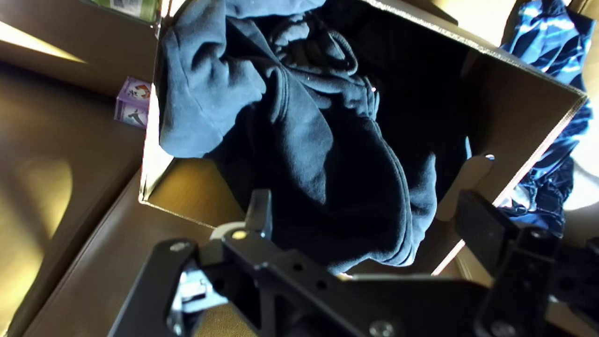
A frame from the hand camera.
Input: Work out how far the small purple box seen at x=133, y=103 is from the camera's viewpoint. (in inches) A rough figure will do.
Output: 24 inches
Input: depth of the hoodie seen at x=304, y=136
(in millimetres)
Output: 360 millimetres
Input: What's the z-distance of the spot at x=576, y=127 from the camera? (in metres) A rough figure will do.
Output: 0.58 metres
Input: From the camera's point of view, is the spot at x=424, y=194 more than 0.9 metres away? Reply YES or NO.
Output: NO
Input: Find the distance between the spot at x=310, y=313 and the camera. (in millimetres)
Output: 81 millimetres
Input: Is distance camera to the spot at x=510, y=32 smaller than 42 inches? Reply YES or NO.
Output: YES
